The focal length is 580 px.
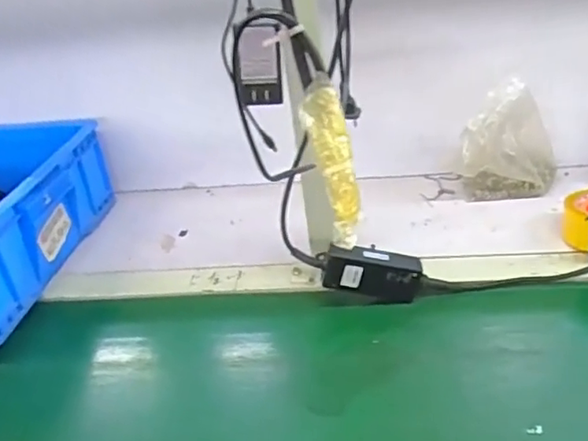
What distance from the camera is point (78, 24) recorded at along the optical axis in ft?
5.64

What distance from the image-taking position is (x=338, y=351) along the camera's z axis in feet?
2.21

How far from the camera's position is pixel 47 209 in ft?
2.70

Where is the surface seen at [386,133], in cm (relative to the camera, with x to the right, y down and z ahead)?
(15.2, -14.3, 95.7)

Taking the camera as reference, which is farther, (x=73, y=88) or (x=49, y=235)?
(x=73, y=88)

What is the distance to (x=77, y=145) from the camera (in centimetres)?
93.0

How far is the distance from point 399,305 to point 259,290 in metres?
0.18

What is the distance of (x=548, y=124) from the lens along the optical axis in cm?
93.2

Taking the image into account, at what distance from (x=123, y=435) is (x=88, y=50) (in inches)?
51.08

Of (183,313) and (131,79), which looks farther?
(131,79)

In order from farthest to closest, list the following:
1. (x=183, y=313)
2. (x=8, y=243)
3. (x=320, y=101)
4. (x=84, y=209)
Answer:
(x=84, y=209)
(x=183, y=313)
(x=8, y=243)
(x=320, y=101)

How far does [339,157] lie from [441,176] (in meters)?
0.74

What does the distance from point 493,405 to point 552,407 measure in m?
0.06

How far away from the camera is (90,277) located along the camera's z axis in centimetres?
82.9

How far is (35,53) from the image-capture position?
1695 mm

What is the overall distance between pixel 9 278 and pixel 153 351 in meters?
0.20

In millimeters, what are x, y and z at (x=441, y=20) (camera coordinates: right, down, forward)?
(232, -314, 906)

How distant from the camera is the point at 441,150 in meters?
0.96

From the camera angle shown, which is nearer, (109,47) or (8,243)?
(8,243)

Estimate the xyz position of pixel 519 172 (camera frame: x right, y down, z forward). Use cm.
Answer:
(34.0, -7.3, 86.5)

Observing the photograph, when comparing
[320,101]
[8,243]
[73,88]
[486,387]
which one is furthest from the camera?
[73,88]

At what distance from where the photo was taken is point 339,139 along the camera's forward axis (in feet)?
0.84

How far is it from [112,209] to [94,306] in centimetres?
23.4
